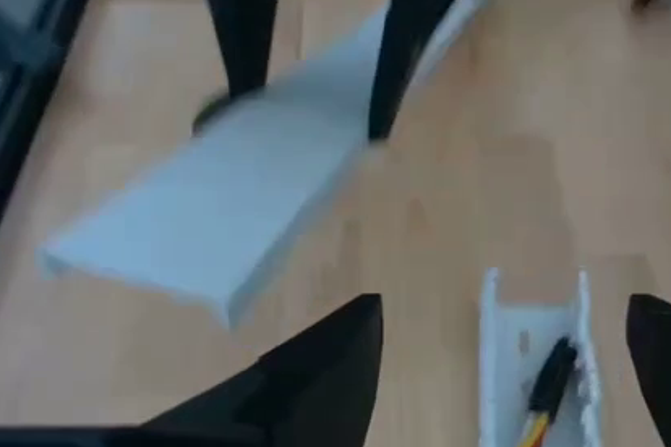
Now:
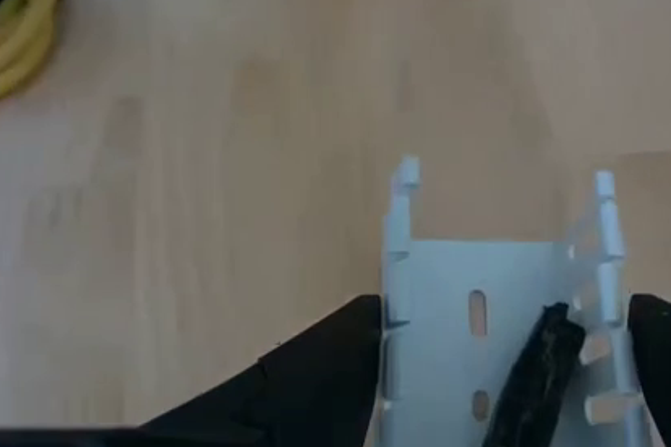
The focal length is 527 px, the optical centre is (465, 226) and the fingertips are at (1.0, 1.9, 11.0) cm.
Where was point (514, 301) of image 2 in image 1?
[542, 336]
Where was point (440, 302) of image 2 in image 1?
[505, 337]
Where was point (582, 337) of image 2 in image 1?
[575, 354]
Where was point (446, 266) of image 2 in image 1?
[509, 319]
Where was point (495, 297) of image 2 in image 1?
[533, 334]
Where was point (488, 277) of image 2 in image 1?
[530, 325]
